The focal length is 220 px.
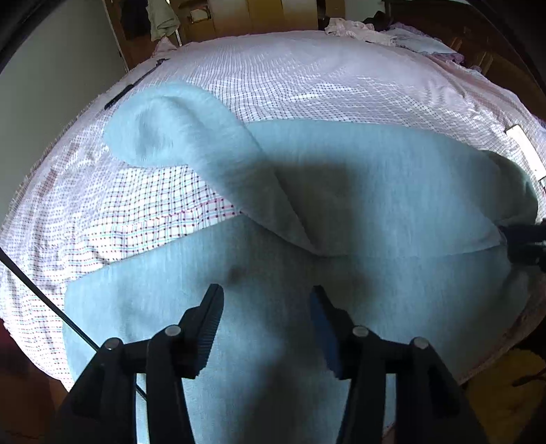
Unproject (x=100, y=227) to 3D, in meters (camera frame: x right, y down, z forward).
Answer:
(-0.158, 0.002, 0.151)

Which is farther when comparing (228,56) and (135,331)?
(228,56)

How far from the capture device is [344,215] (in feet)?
0.507

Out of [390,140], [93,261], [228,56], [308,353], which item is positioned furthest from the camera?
[228,56]

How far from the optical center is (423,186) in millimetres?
163

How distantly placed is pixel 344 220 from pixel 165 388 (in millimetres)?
148

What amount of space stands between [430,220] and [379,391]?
159 millimetres

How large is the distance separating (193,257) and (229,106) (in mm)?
202

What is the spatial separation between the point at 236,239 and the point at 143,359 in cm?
10.1

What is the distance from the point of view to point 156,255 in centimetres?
14.3

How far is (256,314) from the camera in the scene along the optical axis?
12.5 centimetres

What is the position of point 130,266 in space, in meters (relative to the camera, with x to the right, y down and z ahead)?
(-0.112, 0.033, 0.139)

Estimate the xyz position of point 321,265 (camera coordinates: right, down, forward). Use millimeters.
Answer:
(33, 29, 140)

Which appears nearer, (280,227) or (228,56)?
(280,227)

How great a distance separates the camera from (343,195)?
0.162 meters

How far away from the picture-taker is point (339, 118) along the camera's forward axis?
0.217 metres

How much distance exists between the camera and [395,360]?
2.34 inches

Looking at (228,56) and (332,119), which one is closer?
(332,119)

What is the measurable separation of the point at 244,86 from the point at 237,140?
194mm

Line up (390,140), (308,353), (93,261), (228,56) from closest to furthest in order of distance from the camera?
(308,353)
(93,261)
(390,140)
(228,56)

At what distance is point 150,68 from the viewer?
0.621m

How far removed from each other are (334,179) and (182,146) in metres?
0.130

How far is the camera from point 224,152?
0.161m
